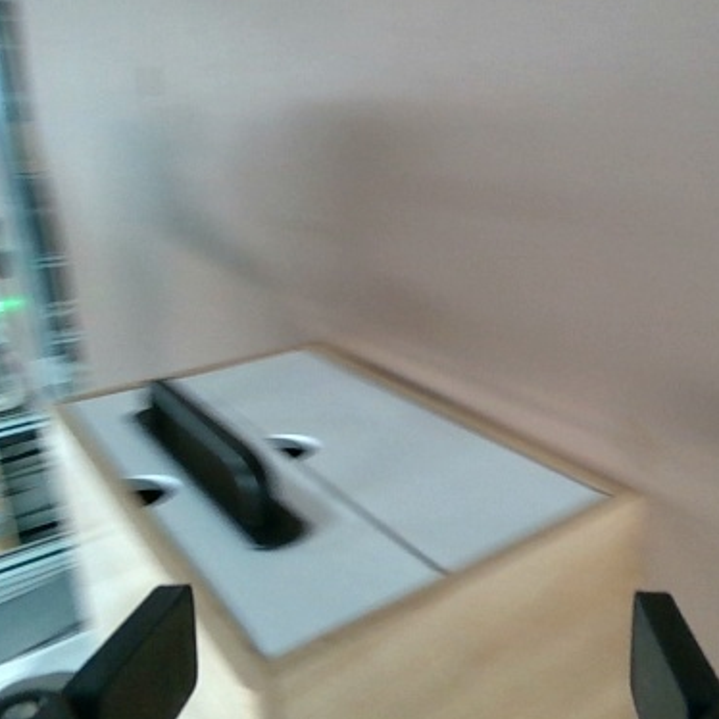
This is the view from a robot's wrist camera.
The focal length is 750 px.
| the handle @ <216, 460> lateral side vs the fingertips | left |
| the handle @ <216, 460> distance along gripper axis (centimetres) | 20.3 |
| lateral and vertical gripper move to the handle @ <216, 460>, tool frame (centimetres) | 11.3 to the left; 2.6 down |
